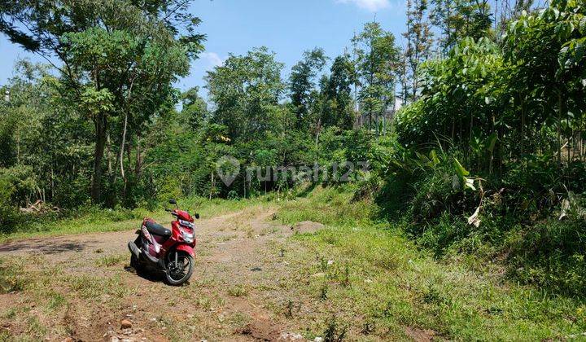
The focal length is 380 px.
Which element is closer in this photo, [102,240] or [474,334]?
[474,334]

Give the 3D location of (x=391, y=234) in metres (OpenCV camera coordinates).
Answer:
(1.96, 1.26, 7.50)

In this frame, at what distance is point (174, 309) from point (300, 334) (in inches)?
53.5

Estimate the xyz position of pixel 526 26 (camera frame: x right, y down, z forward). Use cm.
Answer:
(339, -210, 545)

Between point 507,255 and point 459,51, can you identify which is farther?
point 459,51

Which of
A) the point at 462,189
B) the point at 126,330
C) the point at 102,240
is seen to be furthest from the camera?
the point at 102,240

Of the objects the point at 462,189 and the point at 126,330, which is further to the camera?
the point at 462,189

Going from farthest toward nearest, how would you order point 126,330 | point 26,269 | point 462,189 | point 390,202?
point 390,202 → point 462,189 → point 26,269 → point 126,330

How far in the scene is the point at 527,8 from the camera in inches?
632

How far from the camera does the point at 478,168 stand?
6.81m

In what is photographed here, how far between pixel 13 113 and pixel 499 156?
67.8ft

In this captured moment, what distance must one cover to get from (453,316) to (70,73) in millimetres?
11951

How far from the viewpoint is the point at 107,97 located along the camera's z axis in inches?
430

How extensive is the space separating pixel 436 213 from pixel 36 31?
1119cm

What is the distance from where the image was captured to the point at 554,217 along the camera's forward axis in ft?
16.5

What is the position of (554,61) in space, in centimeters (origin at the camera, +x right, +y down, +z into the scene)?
(372, -156, 534)

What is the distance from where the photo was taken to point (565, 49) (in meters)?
4.76

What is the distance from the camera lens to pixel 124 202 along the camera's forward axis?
1363cm

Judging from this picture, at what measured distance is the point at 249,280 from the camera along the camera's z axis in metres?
4.91

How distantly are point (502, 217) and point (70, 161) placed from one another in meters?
19.9

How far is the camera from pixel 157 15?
39.7ft

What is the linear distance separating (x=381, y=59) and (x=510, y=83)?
11333 mm

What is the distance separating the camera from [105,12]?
8.93 meters
